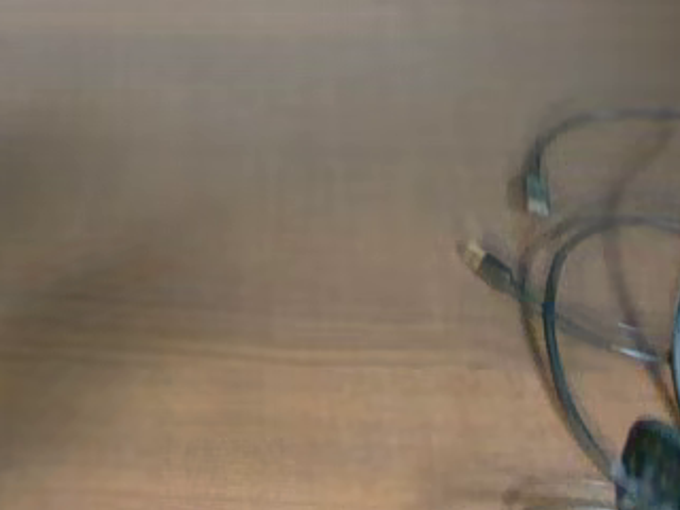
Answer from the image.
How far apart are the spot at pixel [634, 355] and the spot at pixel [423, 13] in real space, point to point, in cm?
Around 31.0 centimetres
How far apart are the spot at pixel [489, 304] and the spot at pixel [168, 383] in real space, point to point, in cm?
Around 18.4 centimetres
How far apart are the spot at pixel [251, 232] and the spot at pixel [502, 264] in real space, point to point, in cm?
Around 15.1 centimetres
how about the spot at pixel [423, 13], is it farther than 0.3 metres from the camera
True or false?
True
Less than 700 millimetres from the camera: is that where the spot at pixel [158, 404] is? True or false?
True
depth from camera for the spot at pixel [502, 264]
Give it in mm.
Around 414 millimetres
